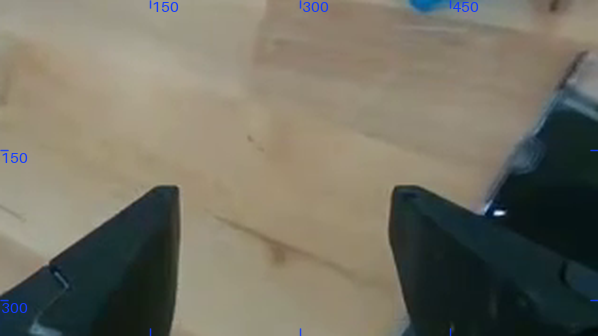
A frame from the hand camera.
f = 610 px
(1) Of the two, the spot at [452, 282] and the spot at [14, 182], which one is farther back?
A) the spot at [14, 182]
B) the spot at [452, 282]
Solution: A)
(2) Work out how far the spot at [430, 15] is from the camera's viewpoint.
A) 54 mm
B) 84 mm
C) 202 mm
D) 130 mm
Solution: C)
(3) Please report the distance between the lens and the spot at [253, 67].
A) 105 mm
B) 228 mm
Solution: B)
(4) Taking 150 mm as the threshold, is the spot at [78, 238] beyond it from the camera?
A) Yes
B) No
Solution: A)
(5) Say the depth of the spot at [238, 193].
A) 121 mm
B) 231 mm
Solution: B)
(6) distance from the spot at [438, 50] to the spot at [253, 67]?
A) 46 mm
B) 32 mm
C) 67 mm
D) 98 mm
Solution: C)
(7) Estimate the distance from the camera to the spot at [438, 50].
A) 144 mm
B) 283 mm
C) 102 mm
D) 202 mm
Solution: D)
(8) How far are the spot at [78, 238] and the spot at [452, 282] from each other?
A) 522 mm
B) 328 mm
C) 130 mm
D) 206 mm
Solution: D)
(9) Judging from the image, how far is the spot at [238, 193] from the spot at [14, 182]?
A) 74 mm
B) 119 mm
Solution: B)
